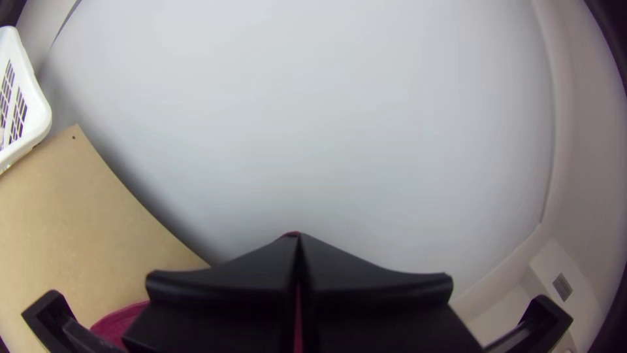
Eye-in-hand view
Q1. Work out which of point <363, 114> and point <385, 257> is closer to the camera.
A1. Checking point <363, 114> against point <385, 257>, the one with less depth is point <363, 114>.

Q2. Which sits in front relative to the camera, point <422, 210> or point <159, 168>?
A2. Of the two, point <422, 210> and point <159, 168>, the one nearest the camera is point <159, 168>.

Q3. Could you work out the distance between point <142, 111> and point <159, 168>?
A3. The distance of point <142, 111> from point <159, 168> is about 13.4 cm.

